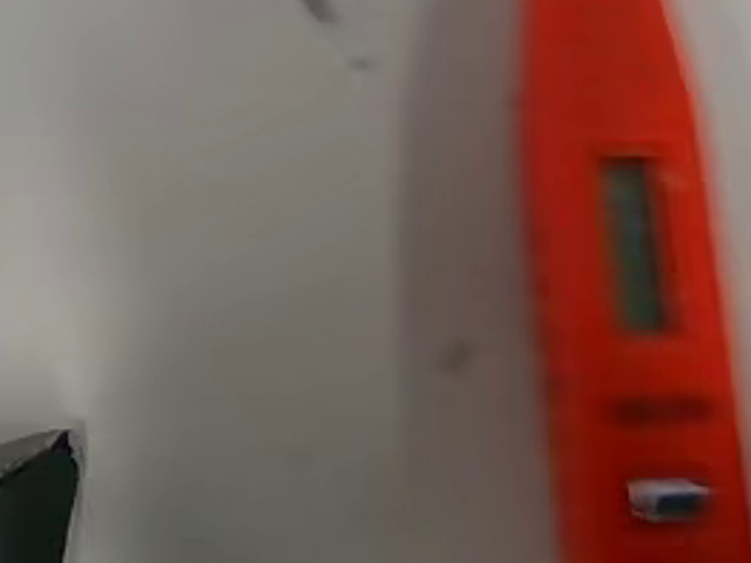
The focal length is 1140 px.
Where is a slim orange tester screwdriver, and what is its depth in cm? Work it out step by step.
Position in the image: (635, 265)
Edge pixels: (532, 250), (716, 230)
Apparent size = √((716 − 532)² + (250 − 230)²) = 185 px
Physical size ≈ 1.6 cm
Distance = focal length × physical size / apparent size = 1140 × 1.6 / 185 = 9.9 cm
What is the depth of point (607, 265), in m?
0.096
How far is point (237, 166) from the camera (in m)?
0.105
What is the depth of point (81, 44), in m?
0.106
